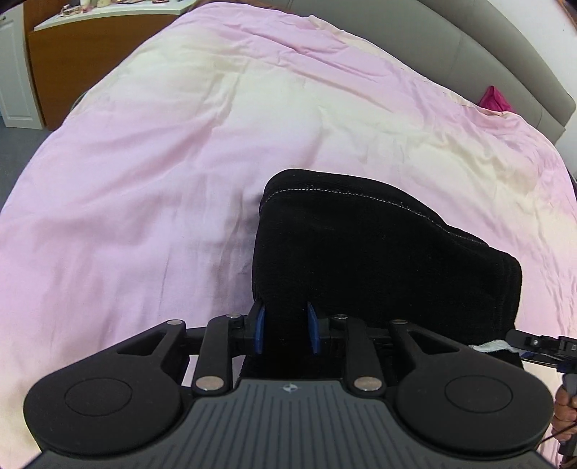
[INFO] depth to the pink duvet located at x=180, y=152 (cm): 22.5
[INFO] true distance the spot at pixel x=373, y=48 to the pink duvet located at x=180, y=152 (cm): 74.8
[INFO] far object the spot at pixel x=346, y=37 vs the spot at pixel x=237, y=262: spot at pixel x=346, y=37
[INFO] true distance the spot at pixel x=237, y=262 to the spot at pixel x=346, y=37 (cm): 76.8
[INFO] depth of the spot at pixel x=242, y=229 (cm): 21.1
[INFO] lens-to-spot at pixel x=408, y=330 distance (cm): 8.9
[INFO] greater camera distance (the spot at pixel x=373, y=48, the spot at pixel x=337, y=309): spot at pixel x=373, y=48
